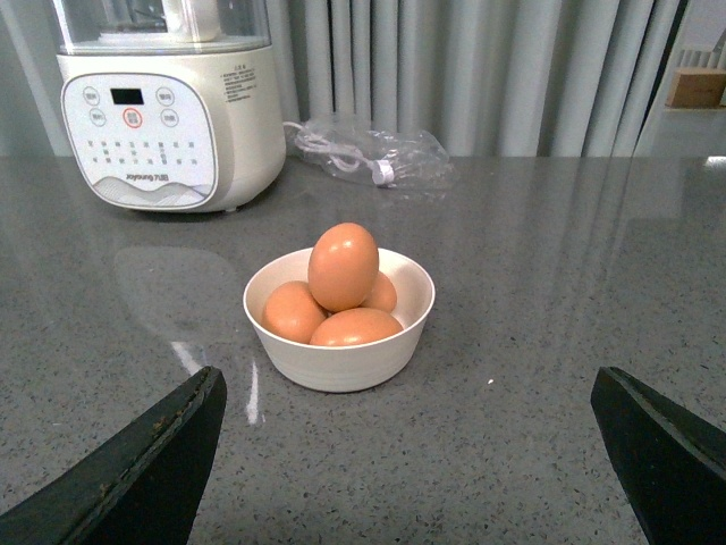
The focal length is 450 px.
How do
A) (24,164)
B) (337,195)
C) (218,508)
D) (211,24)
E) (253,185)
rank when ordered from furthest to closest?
(24,164)
(337,195)
(253,185)
(211,24)
(218,508)

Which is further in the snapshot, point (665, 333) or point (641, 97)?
point (641, 97)

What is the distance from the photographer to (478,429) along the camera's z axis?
241mm

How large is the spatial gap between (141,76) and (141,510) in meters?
0.417

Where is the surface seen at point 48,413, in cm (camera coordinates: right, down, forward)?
(-17.9, 7.7, 25.4)

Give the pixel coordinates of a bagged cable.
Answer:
(370,153)

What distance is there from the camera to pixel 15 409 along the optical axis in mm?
257

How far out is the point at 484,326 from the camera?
321mm

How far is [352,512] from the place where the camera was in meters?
0.202

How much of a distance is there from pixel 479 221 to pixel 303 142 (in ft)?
1.007

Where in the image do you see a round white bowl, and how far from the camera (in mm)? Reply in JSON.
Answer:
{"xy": [339, 359], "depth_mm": 235}

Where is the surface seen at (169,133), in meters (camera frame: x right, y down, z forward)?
(-0.180, -0.134, 0.416)

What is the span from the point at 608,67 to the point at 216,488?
714mm

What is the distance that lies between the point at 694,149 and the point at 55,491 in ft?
2.886

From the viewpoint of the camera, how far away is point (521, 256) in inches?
16.29

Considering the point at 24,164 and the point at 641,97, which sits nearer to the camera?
the point at 641,97

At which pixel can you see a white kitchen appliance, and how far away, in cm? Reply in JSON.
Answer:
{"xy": [171, 115], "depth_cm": 40.7}

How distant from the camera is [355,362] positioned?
0.786 feet

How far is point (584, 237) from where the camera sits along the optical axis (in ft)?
1.461

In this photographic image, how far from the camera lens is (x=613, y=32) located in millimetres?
610
